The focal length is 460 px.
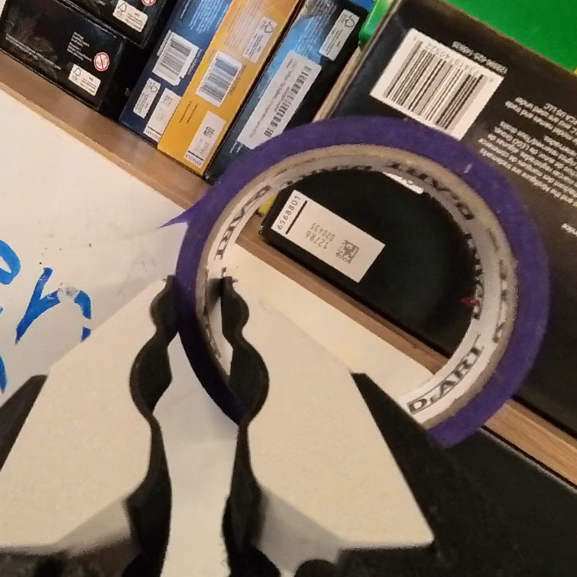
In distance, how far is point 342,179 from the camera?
0.171m

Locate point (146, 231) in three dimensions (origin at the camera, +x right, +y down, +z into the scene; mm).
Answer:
(-51, -20, 157)

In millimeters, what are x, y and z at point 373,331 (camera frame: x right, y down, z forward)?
(26, 15, 154)

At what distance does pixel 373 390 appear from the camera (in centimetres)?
9.4

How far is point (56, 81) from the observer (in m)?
0.355

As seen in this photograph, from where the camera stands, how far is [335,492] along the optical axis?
0.071 meters

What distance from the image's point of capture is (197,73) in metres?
0.342

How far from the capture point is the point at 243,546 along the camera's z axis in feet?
0.509

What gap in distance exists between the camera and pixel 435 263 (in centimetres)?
17.2

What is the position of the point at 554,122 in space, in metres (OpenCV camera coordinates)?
(0.080, -0.051, 0.165)

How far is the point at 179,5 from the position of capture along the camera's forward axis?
0.353 metres

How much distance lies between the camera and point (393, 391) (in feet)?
0.506
